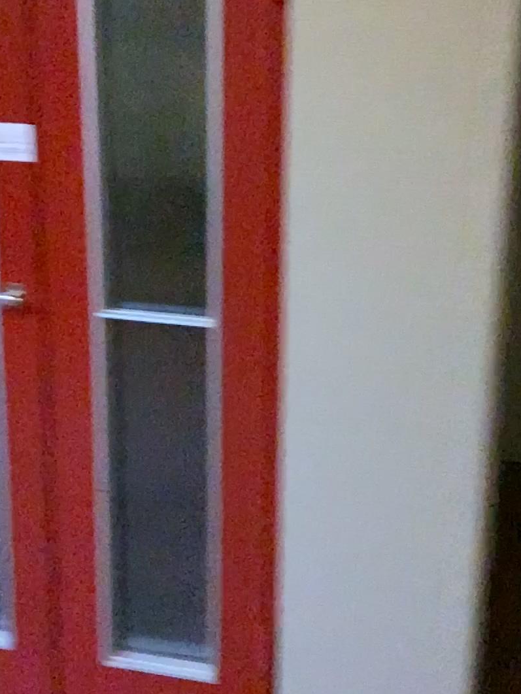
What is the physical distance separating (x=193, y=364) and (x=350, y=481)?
48 cm

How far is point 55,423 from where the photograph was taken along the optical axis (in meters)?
2.44

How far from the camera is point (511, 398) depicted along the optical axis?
4.33 meters

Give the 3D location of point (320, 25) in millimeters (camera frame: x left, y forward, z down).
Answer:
(-107, 1843, -570)

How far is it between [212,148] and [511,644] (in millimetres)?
1738

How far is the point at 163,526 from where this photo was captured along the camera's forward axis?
246 centimetres

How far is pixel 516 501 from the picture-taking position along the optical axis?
13.2ft

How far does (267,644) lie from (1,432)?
2.60 ft

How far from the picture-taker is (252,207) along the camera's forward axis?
6.84 ft

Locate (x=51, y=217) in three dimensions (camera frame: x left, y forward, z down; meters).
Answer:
(0.46, 2.31, -0.29)

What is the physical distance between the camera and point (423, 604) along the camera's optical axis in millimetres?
2094

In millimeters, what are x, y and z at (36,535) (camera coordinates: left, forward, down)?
(536, 2529, 452)

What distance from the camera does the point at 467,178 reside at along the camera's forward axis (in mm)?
1879

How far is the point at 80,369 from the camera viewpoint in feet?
7.80

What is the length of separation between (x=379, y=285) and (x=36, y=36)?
92cm

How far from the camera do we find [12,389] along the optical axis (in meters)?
2.44
